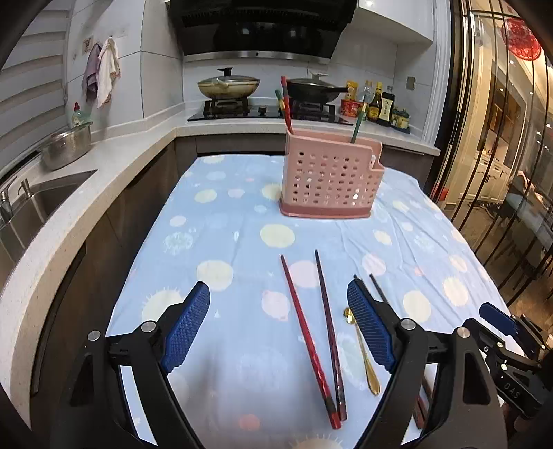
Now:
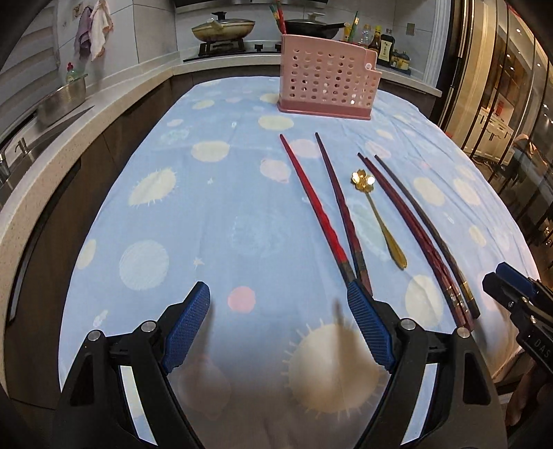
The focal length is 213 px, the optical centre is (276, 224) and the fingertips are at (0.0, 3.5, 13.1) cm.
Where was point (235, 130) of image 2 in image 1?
[237, 245]
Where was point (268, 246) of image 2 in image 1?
[269, 384]
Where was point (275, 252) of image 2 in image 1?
[275, 389]
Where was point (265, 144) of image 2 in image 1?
[266, 269]
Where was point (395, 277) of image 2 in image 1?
[368, 402]
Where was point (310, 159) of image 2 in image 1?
[308, 289]
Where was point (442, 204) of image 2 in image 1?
[427, 318]
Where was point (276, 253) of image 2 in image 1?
[275, 390]
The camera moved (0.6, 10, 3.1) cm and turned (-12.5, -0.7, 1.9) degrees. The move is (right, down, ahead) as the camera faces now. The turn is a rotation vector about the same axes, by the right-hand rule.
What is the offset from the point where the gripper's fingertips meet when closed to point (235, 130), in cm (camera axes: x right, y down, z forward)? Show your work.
Same point in image 1: (237, 245)
Lens distortion: too large to triangulate
Depth ≈ 28.4 cm
Right of the camera ≈ -6.1 cm
Down from the camera ≈ -13.7 cm
Offset = (right, down, depth) - fingertips = (-6.1, -13.7, 28.4) - (0.0, 3.5, 13.1) = (-6.1, -17.2, 15.3) cm
Between the fingers? no
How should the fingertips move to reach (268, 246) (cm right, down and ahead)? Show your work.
Same point in image 1: (269, 384)
Lens distortion: too large to triangulate
Depth ≈ 16.5 cm
Right of the camera = (x - centre x) × depth / focal length = (268 - 276) × 16.5 / 213 = -0.6 cm
Down from the camera = (y - centre y) × depth / focal length = (246 - 224) × 16.5 / 213 = 1.7 cm
Offset = (right, down, depth) - fingertips = (-0.6, 1.7, 16.5) - (0.0, 3.5, 13.1) = (-0.6, -1.8, 3.4) cm
Between the fingers? no
